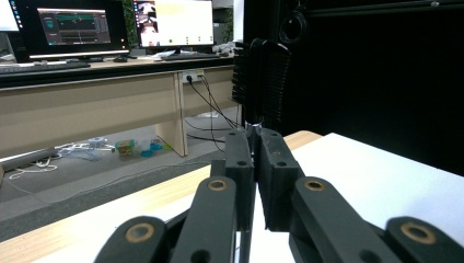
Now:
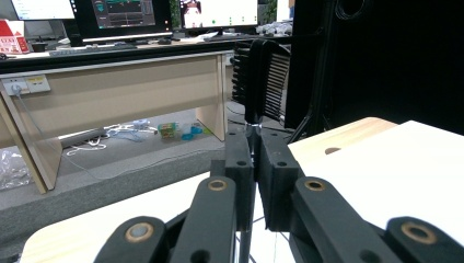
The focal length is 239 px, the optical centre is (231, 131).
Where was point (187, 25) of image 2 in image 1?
[144, 44]
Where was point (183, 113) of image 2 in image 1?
[141, 130]
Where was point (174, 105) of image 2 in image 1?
[131, 122]
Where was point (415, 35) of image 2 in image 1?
[344, 59]
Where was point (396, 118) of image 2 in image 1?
[336, 130]
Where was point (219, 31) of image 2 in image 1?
[176, 49]
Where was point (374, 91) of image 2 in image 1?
[317, 106]
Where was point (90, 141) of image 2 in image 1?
[38, 163]
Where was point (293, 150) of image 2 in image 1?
hidden
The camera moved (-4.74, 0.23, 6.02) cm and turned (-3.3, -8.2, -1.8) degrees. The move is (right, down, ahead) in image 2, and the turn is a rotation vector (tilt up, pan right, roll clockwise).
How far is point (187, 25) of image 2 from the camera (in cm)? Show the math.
Same point in image 1: (144, 44)
Lens distortion: small
With the camera's turn undone = (144, 44) rotated by (3.3, 8.2, 1.8) degrees = (182, 30)
Shift in x = 182 - 187 = -5 px, too small to triangulate
Depth by eye ≈ 166.8 cm
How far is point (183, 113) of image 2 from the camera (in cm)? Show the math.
Same point in image 1: (141, 130)
Lens distortion: small
With the camera's turn undone = (141, 130) rotated by (3.3, 8.2, 1.8) degrees = (178, 114)
Shift in x = 178 - 183 = -5 px, too small to triangulate
Depth by eye ≈ 227.8 cm
